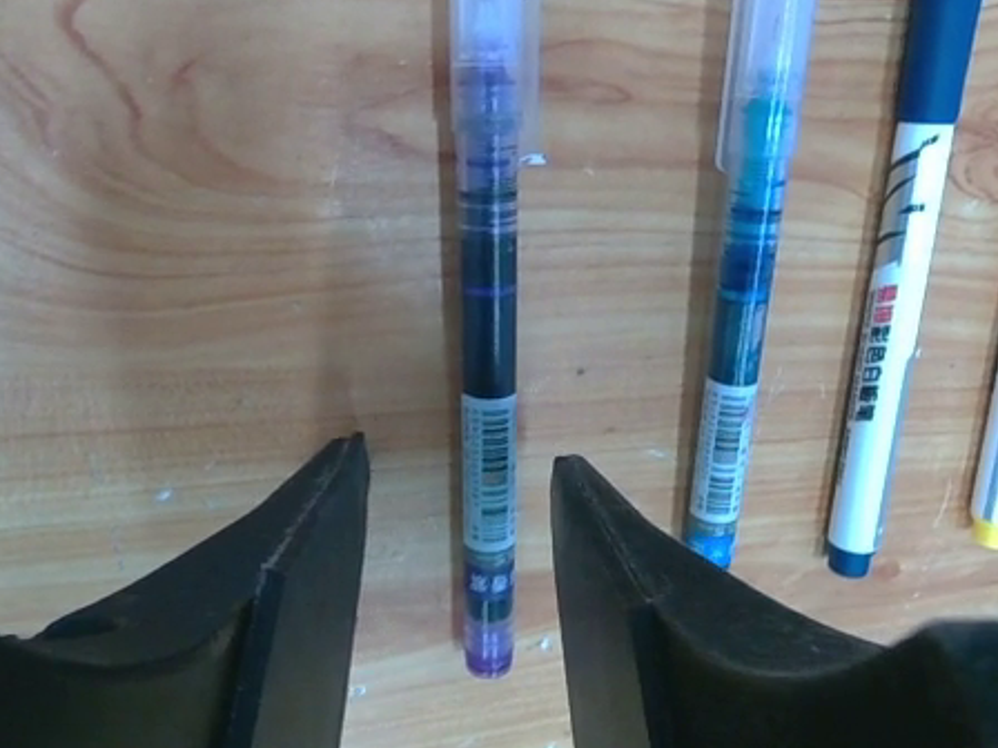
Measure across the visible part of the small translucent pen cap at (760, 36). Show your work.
Actual size ≈ 1.3 cm
Edges: (732, 33), (809, 43)
Size in pixels = sqrt((809 - 732)^2 + (43 - 33)^2) = 78 px
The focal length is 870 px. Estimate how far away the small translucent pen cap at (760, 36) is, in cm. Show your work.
Distance from the camera = focal length * actual size / size in pixels = 870 * 1.3 / 78 = 14.5 cm
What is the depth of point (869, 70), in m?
0.166
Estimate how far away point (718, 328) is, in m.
0.163
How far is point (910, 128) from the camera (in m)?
0.166
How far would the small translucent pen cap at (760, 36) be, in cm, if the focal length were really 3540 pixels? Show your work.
Distance from the camera = focal length * actual size / size in pixels = 3540 * 1.3 / 78 = 59.0 cm
